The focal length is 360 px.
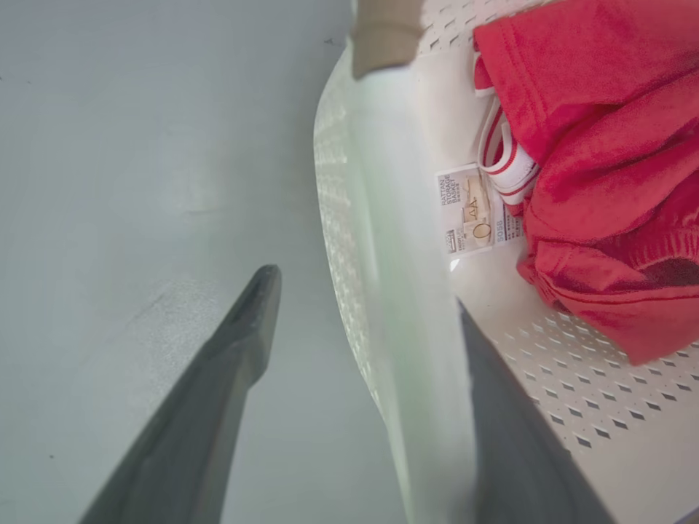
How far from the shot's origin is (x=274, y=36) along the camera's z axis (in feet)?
0.662

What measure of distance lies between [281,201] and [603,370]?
23.5 centimetres

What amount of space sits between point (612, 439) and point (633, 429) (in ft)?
0.050

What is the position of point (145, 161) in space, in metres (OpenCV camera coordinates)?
(-0.118, -0.058, 0.204)

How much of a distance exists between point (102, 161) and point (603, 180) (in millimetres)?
291

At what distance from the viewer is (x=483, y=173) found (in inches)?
9.44

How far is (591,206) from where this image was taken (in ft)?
0.678

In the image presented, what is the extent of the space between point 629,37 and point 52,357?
0.379m

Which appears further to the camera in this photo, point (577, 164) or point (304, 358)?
point (304, 358)

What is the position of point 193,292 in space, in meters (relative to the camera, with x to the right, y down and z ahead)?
(-0.101, 0.020, 0.232)

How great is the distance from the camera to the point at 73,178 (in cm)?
19.8

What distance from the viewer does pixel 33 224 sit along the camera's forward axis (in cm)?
19.9

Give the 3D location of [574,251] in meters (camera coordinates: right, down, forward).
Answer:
(0.142, -0.007, 0.219)

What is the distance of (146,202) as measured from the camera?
8.28 inches

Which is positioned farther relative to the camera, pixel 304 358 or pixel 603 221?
pixel 304 358

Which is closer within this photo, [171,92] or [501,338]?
[171,92]

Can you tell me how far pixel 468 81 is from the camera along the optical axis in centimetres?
22.3

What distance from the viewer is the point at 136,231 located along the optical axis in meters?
0.213

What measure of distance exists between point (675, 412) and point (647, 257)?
8.9cm

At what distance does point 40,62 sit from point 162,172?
3.20 inches

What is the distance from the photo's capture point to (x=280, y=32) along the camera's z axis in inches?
7.95
